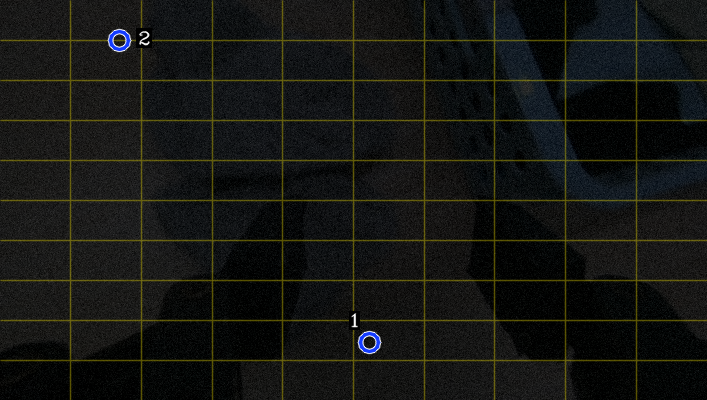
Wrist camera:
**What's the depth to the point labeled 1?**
I'd estimate 6.8 inches.

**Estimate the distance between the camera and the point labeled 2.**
I'd say 6.9 inches.

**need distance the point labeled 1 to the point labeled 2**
About 7.5 inches, straight-line.

